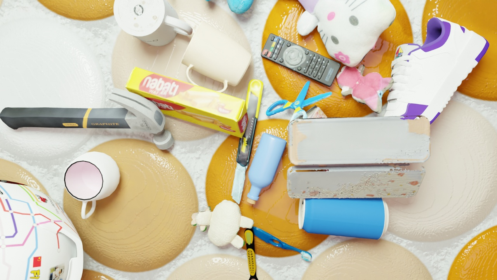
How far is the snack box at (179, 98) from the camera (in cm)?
61.4
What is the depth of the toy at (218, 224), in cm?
66.8
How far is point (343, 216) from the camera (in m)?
0.601
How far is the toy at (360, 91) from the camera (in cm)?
63.2
